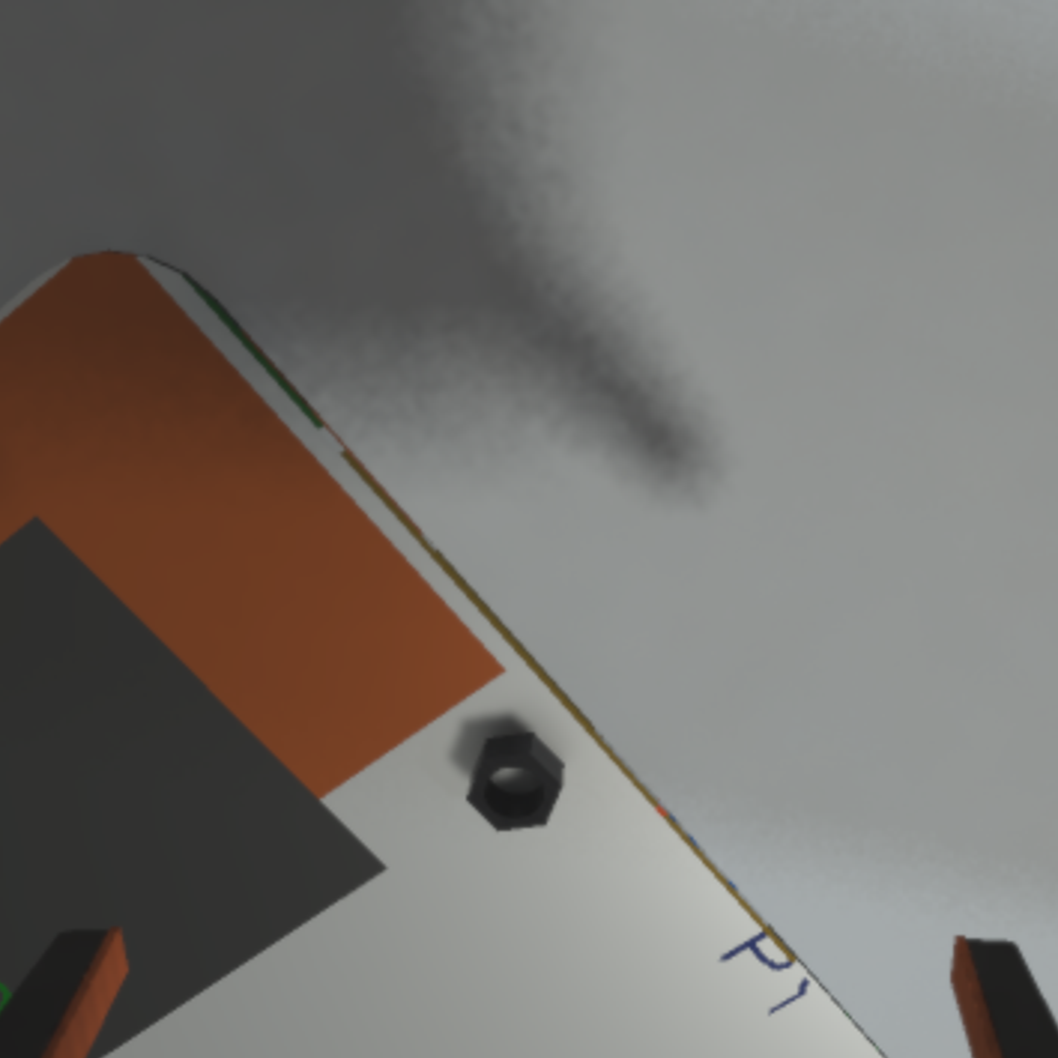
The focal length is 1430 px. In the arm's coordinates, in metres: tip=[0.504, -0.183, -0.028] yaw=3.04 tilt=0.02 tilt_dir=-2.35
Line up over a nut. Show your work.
Nut: at (509, 805)
Going straight down, the gripper lands at: (562, 669)
Gap right in the image ≈ -0.006 m
Gap up in the image ≈ -0.016 m
Image right, in the arm's axes = (cos(yaw), sin(yaw)) = (cos(3.04), sin(3.04)) = (-0.995, 0.101)
Image up, in the arm's axes = (-sin(yaw), cos(yaw)) = (-0.101, -0.995)
Move = gap right · image right + gap up · image up = -0.006 · (-0.995, 0.101) + (-0.016) · (-0.101, -0.995) = (0.008, 0.015) m
Goal = tip + move = (0.504, -0.183) + (0.008, 0.015) = (0.512, -0.168) m
Distance to move = √(0.008² + 0.015²) = 0.017 m
Already lined up (within 0.02 m)? 0.017 < 0.02, so yes
